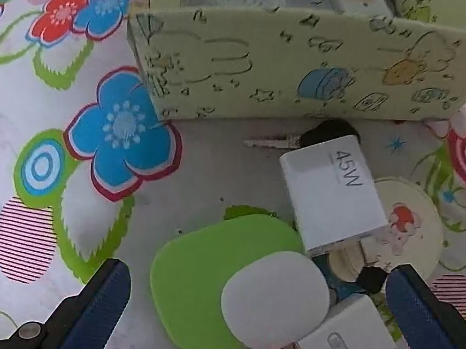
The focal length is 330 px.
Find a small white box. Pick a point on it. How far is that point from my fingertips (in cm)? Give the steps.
Where the fingertips would meet: at (255, 255), depth ≈ 13.1 cm
Small white box: at (334, 196), depth ≈ 16.4 cm
Forward = object depth − fingertip depth = 16.4 − 13.1 = 3.3 cm
Right of the fingertips ≈ 4.0 cm
Down from the fingertips ≈ -2.1 cm
Total distance = √(forward² + right² + down²) = √(3.3² + 4.0² + (-2.1)²) = 5.6 cm
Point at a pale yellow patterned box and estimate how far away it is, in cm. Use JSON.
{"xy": [206, 61], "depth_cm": 14.5}
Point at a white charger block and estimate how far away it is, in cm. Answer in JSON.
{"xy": [352, 339], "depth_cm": 14.9}
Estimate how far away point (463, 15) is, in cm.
15.9
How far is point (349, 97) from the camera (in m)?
0.178
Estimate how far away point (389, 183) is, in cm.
19.6
